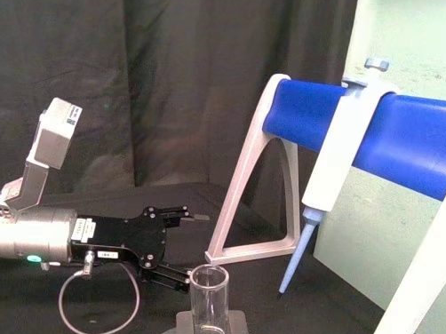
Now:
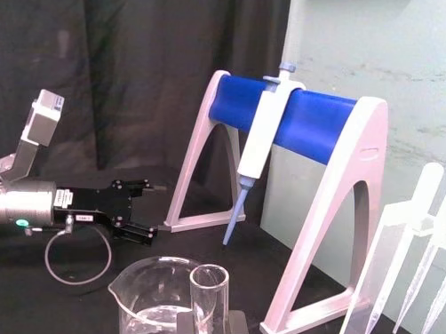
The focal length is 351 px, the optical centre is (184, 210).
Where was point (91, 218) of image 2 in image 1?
[116, 255]
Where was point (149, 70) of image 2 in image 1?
[193, 78]
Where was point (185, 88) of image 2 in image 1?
[232, 97]
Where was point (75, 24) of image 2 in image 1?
[114, 29]
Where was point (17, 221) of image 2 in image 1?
[28, 257]
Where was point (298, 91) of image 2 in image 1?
[391, 96]
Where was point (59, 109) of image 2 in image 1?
[73, 123]
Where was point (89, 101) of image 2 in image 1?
[127, 113]
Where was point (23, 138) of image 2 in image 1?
[30, 159]
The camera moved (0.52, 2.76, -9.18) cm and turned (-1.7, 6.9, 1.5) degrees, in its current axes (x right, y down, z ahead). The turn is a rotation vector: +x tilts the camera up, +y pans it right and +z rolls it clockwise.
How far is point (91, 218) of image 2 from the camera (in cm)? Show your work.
In image 1: (116, 255)
Lens distortion: small
With the camera's turn undone = (116, 255) rotated by (1.7, -6.9, -1.5) degrees = (72, 248)
Disparity in y = 248 − 218 = 30 px
Pixels from centre = 248 − 210 = 38 px
Depth = (focal length × move down − pixels from centre × move ahead) / disparity = (351 × 2.76 − 38 × (-9.18)) / 30 = (968.76 − (-348.84)) / 30 = 1317.6 / 30 = 43.9 cm
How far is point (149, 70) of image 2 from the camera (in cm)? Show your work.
In image 1: (193, 78)
Lens distortion: small
With the camera's turn undone = (193, 78) rotated by (1.7, -6.9, -1.5) degrees = (147, 66)
Disparity in y = 66 − 70 = -4 px, too small to triangulate
Depth ≈ 84.6 cm
